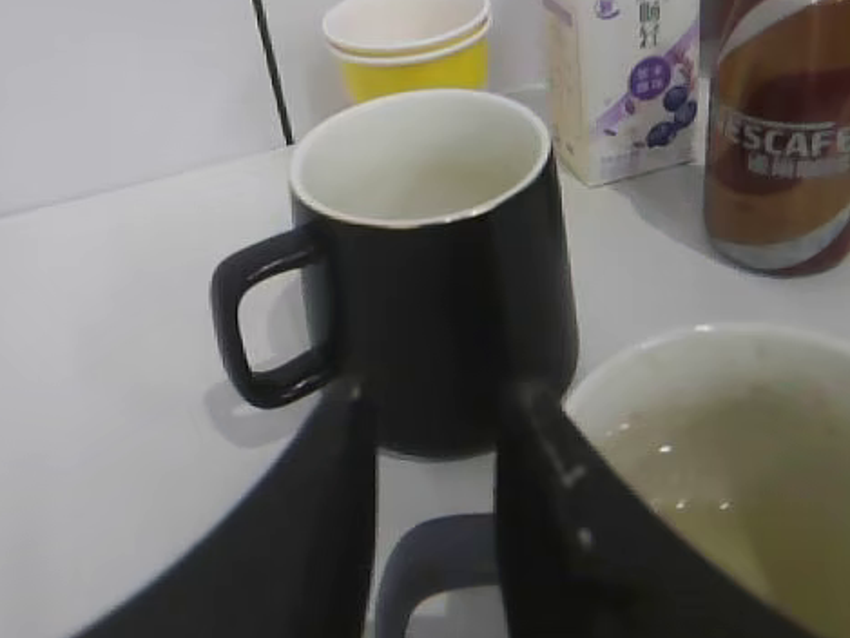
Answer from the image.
> What is the current distance between the fingertips and the small white carton at x=620, y=29? [millimetres]
282mm from the fingertips.
